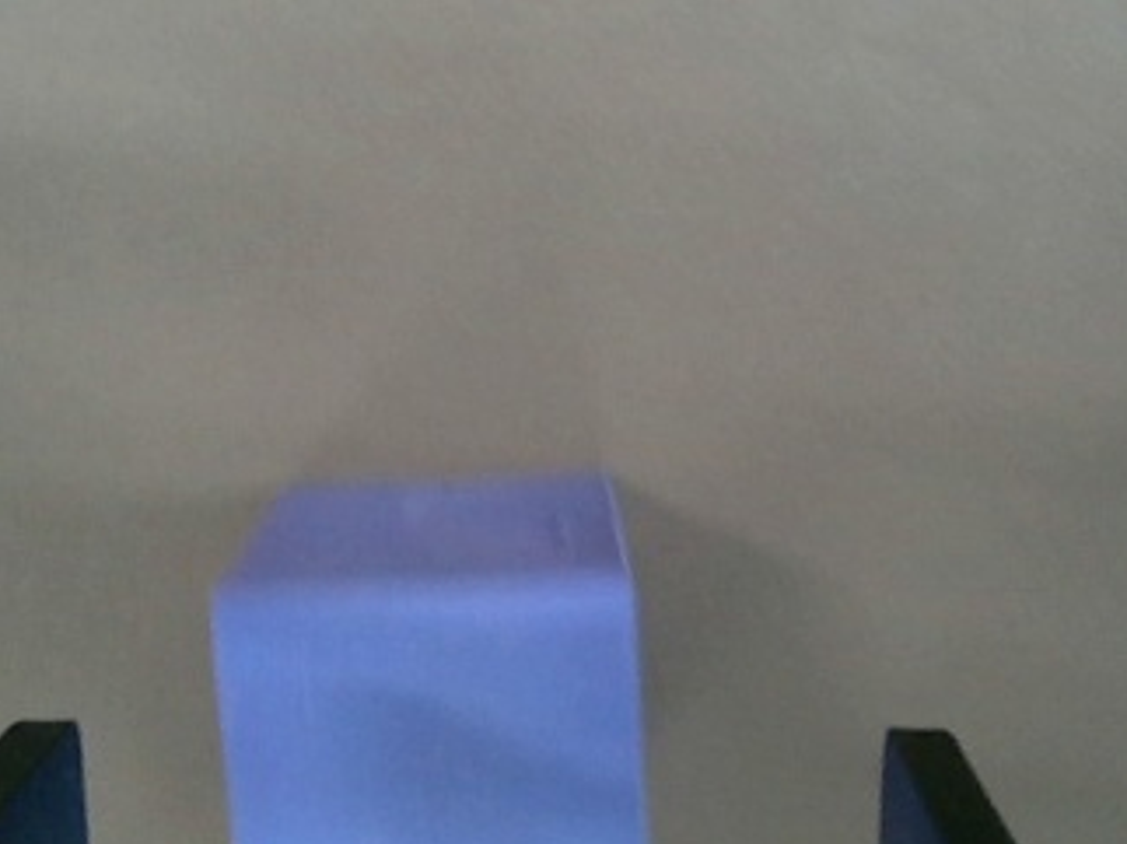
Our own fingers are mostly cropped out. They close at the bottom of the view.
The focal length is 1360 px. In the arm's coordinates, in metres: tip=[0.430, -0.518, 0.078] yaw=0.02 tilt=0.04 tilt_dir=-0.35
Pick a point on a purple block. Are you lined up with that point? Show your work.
Purple block: pixel (428, 670)
Going straight down, the gripper lands at: (487, 710)
Gap right in the image: about -0.008 m
Gap up in the image: about 0.006 m
Image right, in the arm's axes = (cos(yaw), sin(yaw)) = (cos(0.02), sin(0.02)) = (1.000, 0.020)
Image up, in the arm's axes = (-sin(yaw), cos(yaw)) = (-0.020, 1.000)
Move = gap right * image right + gap up * image up = -0.008 * (1.000, 0.020) + 0.006 * (-0.020, 1.000) = (-0.008, 0.006) m
Target = tip + move = (0.430, -0.518) + (-0.008, 0.006) = (0.422, -0.512) m
Distance to move = sqrt((-0.008)^2 + 0.006^2) = 0.010 m
Lined up (within 0.02 m)? 0.010 < 0.02, so yes
